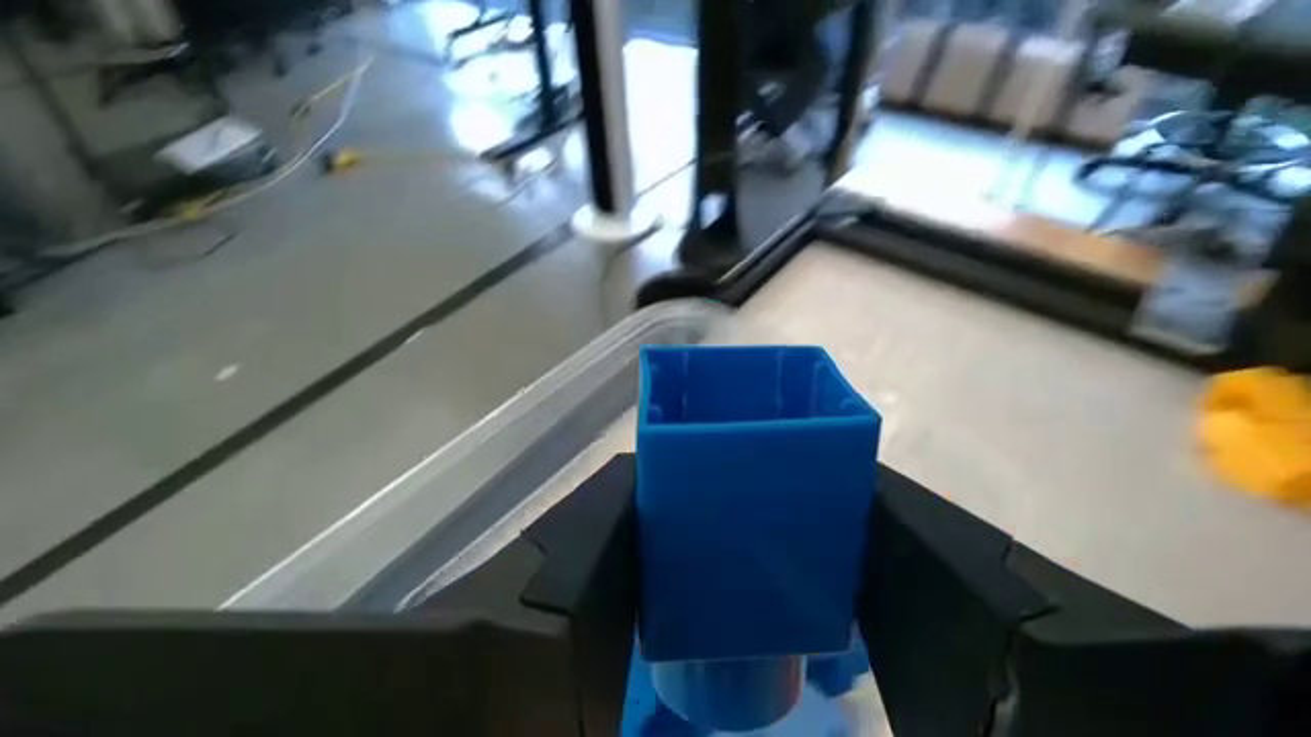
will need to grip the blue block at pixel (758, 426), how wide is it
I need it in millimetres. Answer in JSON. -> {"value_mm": 30}
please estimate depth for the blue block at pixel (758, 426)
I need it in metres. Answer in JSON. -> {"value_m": 0.08}
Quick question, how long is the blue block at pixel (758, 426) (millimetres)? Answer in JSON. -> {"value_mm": 47}
